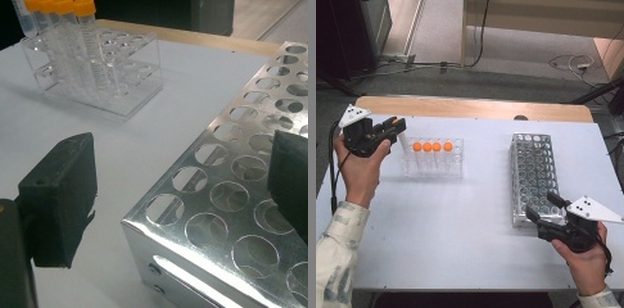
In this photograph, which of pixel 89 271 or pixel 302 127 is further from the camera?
pixel 89 271

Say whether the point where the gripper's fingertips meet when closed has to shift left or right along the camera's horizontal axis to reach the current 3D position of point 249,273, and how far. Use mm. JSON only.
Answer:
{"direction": "right", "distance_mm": 27}

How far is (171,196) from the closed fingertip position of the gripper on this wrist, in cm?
3.7

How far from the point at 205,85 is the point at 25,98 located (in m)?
0.25

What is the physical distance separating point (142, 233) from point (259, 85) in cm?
15.2

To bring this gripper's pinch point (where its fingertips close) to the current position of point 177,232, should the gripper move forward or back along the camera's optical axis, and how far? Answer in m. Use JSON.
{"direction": "forward", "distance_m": 0.018}

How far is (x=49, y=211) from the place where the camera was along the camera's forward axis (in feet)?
0.24

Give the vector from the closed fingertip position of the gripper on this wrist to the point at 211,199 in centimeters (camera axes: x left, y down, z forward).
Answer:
(-1.7, 1.7, 3.0)

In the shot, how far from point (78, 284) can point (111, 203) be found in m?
0.07

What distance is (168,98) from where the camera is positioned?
1.151 ft

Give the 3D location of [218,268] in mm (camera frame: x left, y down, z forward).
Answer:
(-27, 48, 116)

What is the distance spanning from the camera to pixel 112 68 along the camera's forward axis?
0.29m

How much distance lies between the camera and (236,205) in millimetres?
137

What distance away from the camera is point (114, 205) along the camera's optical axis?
239 mm

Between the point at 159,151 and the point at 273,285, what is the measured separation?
18.7 centimetres

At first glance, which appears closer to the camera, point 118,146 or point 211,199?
point 211,199

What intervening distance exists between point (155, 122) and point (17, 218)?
0.846ft

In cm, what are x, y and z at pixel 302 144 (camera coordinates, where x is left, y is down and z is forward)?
(-4.8, -0.3, 8.9)

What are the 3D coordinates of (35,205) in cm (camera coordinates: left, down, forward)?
(3.1, 1.4, 7.4)

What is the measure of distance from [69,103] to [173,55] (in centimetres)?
18.1

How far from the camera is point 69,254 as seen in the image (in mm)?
80

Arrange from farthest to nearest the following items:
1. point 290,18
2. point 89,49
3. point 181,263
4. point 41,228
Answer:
1. point 290,18
2. point 89,49
3. point 181,263
4. point 41,228

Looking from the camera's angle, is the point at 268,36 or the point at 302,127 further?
the point at 268,36

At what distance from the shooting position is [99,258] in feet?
0.67

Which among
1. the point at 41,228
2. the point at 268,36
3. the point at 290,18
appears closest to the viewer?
the point at 41,228

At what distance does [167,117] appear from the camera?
0.32m

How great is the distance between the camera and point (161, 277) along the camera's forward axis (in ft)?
0.52
